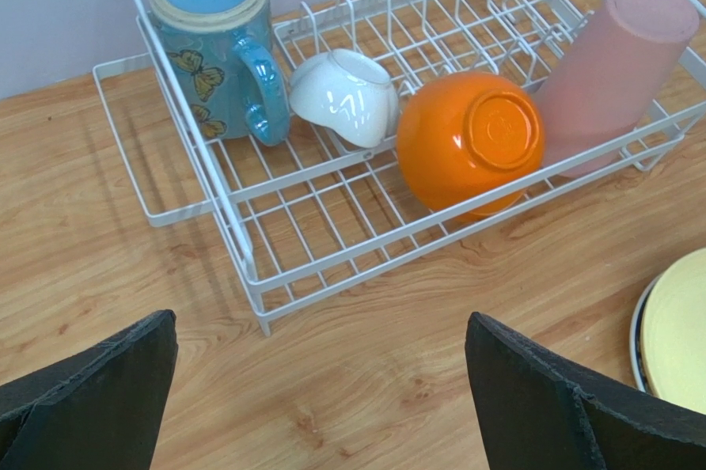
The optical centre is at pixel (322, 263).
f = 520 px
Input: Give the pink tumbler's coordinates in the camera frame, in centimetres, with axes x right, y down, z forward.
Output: (19.7, -12.3, 36.4)
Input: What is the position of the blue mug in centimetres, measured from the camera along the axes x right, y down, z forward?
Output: (-7.8, -17.4, 34.7)
